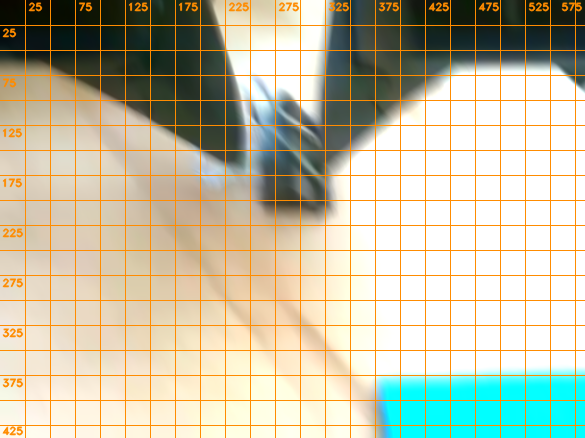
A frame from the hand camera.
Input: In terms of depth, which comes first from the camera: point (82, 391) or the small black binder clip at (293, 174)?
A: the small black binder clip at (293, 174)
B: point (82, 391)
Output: B
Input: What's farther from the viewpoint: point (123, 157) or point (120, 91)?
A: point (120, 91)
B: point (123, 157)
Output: B
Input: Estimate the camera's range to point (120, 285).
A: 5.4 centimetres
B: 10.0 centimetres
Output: B
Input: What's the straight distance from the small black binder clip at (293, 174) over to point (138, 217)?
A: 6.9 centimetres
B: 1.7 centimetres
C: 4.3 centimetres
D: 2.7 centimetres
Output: C
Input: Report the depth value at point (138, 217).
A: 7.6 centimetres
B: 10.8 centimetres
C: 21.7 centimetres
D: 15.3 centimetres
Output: B
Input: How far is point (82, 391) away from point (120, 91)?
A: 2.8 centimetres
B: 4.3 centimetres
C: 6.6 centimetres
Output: C
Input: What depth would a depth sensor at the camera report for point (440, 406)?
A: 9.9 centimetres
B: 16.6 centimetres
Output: A
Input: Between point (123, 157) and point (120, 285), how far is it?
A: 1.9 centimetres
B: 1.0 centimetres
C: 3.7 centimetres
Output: C
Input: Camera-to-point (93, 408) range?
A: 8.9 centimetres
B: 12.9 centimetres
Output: A
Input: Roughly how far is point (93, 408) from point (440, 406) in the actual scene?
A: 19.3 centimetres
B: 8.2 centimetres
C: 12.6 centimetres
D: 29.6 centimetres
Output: B
